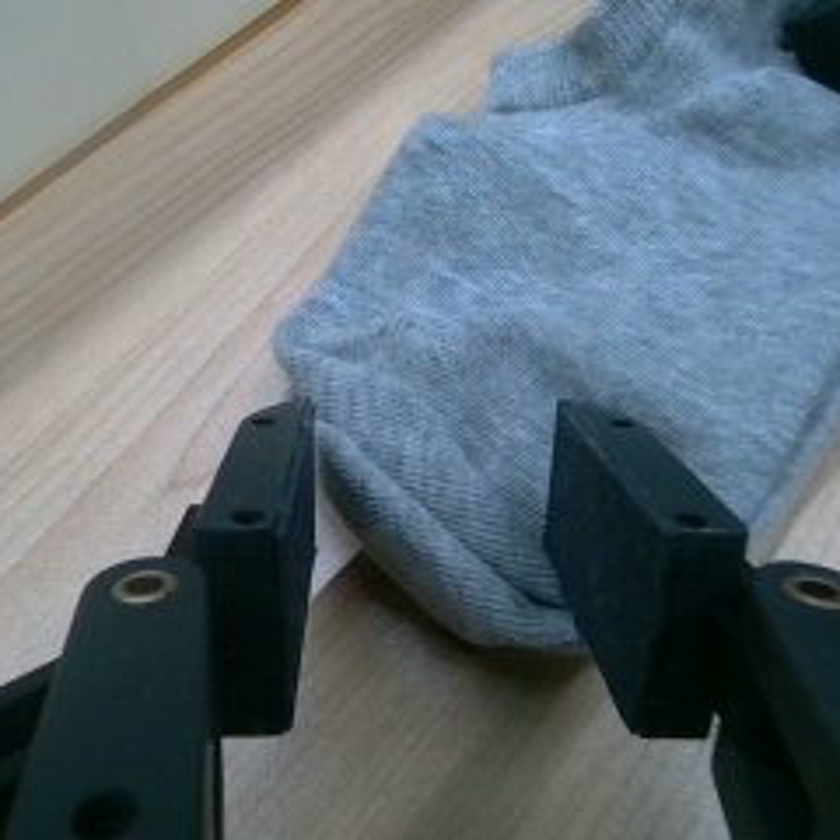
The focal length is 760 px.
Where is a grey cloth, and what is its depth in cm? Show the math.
Location: (652, 243)
Opposite edges: (396, 159), (825, 444)
Span in the image = sqrt((825 - 396)^2 + (444 - 159)^2) = 515 px
Actual span ≈ 8.5 cm
Depth = focal length * actual span / span in the image = 760 * 8.5 / 515 = 12.5 cm
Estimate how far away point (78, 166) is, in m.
0.174
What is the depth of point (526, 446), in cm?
10.1
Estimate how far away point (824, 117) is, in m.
0.133
